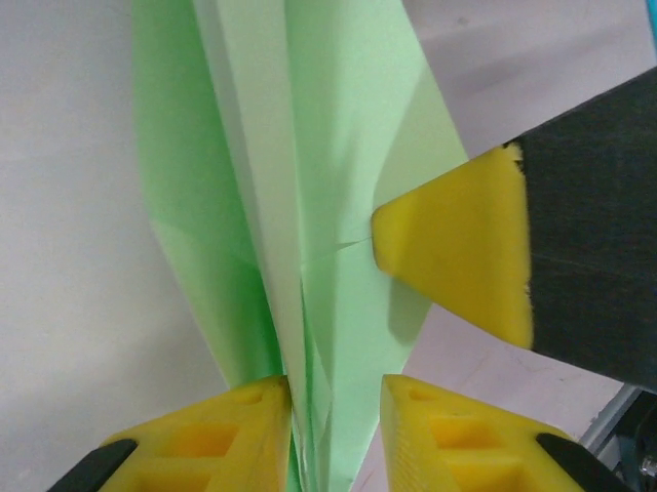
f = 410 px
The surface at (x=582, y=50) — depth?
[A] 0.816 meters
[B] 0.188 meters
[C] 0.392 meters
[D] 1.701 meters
[B] 0.188 meters

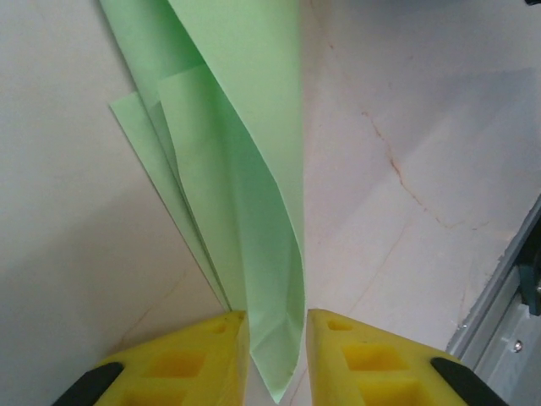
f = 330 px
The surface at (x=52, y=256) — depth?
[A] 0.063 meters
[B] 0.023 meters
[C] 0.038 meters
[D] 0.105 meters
[A] 0.063 meters

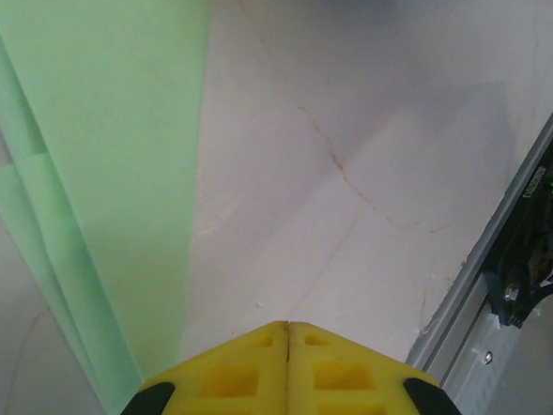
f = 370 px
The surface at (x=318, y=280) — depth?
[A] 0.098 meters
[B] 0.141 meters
[B] 0.141 meters

